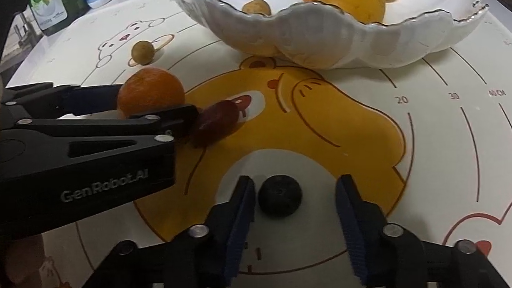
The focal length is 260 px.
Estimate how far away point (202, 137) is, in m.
0.14
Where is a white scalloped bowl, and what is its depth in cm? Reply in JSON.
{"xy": [333, 36], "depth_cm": 12.1}
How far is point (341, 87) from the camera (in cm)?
17.9
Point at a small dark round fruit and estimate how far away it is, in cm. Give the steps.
Position in the image: (279, 196)
Endpoints: (279, 174), (279, 218)
Size in pixels = 218 - 174 = 44 px
Real size ~ 2.1 cm
Distance = focal length * real size / size in pixels = 260 * 2.1 / 44 = 12.4 cm
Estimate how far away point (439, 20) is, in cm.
11.0
